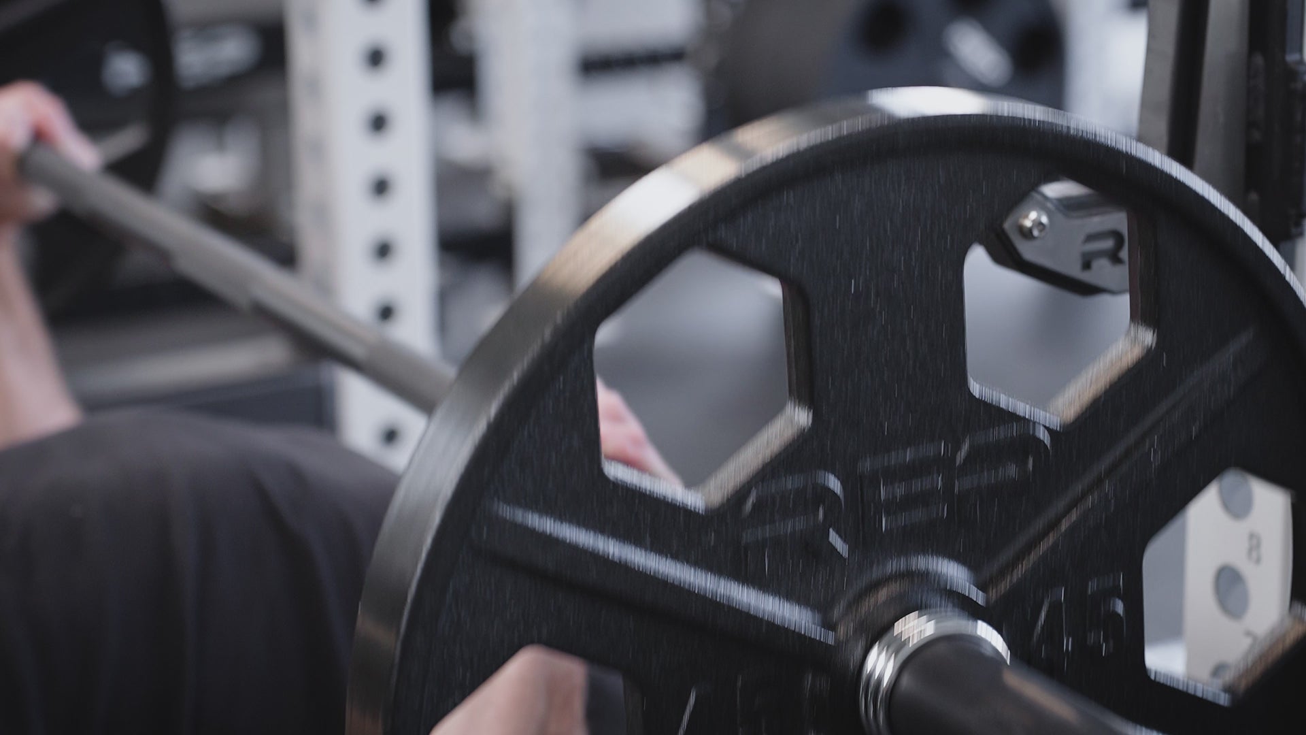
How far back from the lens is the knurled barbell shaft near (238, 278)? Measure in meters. Maybe 2.26 metres.
